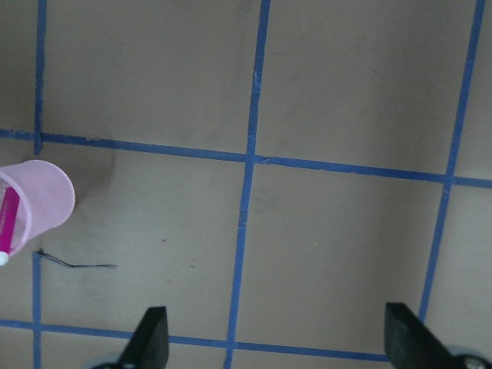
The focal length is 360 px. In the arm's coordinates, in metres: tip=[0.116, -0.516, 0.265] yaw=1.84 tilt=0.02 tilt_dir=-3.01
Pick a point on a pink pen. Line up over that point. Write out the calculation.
Pink pen: at (11, 199)
Spot straight below the gripper: (257, 211)
Offset right in the image ≈ -0.254 m
Offset up in the image ≈ 0.028 m
Image right, in the arm's axes = (cos(yaw), sin(yaw)) = (cos(1.84), sin(1.84)) = (-0.266, 0.964)
Image up, in the arm's axes = (-sin(yaw), cos(yaw)) = (-0.964, -0.266)
Move = offset right × image right + offset up × image up = -0.254 × (-0.266, 0.964) + 0.028 × (-0.964, -0.266) = (0.041, -0.252) m
Goal = tip + move = (0.116, -0.516) + (0.041, -0.252) = (0.157, -0.768) m
Length of the move = √(0.041² + (-0.252)²) = 0.255 m
Already lined up (within 0.02 m)? 0.255 ≥ 0.02, so no
